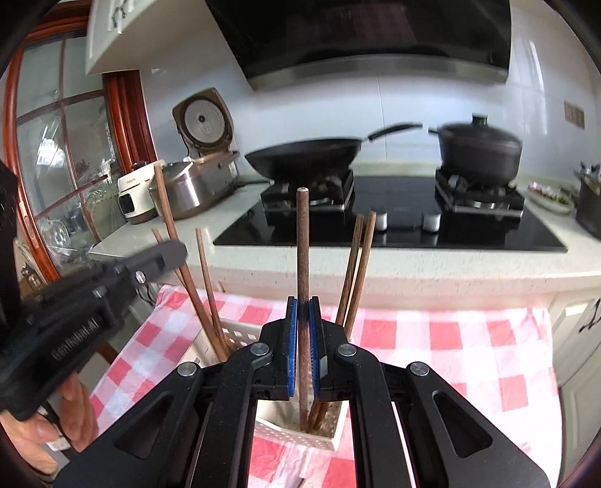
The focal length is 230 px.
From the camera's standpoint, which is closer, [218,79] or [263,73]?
[263,73]

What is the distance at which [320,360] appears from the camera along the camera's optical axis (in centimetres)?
7.7

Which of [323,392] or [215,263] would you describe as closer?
[323,392]

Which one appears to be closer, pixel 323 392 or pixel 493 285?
pixel 323 392

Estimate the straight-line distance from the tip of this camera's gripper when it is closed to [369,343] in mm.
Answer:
252

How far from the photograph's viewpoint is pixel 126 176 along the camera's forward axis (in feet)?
2.33

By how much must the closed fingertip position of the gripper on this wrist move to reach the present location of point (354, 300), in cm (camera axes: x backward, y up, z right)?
(-3.7, -0.2, 3.8)

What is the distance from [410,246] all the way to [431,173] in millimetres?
503

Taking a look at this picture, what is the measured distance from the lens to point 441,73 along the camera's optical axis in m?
0.50

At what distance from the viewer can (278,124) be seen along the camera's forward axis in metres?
0.81

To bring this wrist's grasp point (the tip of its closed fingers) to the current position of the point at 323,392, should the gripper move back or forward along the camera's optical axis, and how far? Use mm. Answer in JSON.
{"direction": "back", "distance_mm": 62}

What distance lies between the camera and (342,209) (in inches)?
20.70

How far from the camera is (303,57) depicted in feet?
1.78

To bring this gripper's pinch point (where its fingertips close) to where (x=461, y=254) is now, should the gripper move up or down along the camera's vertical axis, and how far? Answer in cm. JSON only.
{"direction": "up", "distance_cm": 2.7}

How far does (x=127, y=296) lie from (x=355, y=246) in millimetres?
141

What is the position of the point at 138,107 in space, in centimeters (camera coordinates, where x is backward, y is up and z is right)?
(-85.9, 77.9, -90.0)

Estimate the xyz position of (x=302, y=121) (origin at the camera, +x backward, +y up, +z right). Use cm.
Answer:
(-78.2, 48.0, 0.3)

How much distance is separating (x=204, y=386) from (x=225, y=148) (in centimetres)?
94.3

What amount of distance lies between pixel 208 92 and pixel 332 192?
621mm

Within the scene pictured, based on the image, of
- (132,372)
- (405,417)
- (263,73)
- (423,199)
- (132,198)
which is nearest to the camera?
(405,417)

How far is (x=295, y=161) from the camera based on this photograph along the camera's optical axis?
473mm

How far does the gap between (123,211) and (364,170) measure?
1.01 m

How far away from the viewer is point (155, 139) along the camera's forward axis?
3.321 ft

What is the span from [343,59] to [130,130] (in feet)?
3.85

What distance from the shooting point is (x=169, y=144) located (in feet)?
3.30

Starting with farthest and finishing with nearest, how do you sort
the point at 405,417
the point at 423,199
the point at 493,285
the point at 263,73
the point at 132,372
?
the point at 263,73 → the point at 423,199 → the point at 132,372 → the point at 493,285 → the point at 405,417

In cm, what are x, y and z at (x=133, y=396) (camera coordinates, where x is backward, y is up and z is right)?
(-26.8, -26.7, -30.1)
